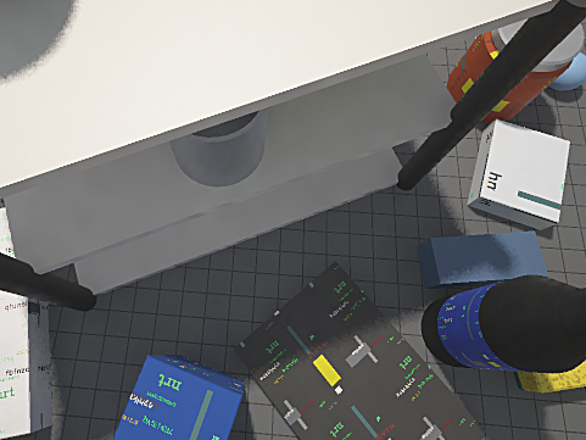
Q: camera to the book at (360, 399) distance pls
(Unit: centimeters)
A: It's about 43 centimeters away.
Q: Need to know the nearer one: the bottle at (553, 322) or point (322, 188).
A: Closer: the bottle at (553, 322)
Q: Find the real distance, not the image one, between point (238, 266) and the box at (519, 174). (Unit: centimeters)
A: Straight line: 28 centimeters.
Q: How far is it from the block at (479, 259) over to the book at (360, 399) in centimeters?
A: ~16 centimeters
